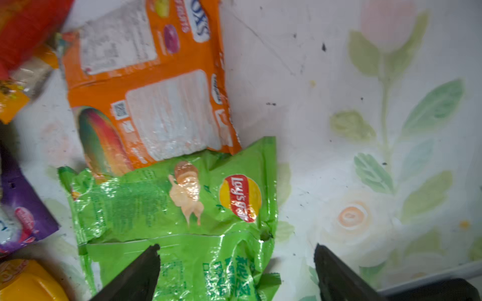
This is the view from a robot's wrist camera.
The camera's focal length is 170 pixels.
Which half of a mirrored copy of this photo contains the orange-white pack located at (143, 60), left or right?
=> right
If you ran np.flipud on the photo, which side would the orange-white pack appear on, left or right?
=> left
